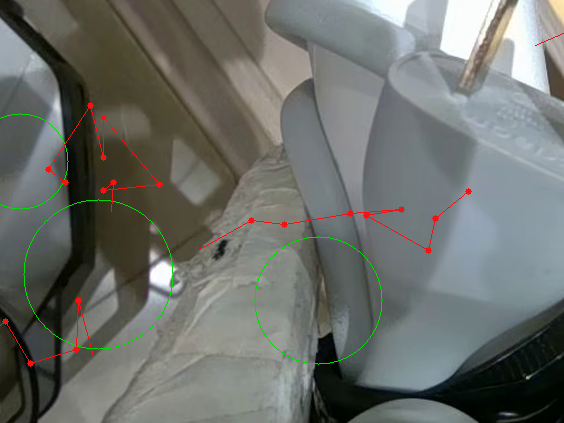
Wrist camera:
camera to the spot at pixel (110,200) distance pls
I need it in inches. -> 34 inches
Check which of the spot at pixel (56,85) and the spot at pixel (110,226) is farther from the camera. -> the spot at pixel (110,226)
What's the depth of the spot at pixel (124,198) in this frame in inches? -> 33 inches
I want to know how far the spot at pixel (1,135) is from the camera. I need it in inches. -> 24 inches
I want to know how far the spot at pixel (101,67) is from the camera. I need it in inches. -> 33 inches
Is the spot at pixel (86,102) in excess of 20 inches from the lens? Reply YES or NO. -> YES
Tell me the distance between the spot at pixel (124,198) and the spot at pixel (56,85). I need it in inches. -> 10 inches
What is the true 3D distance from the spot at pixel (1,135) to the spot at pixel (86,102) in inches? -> 3 inches
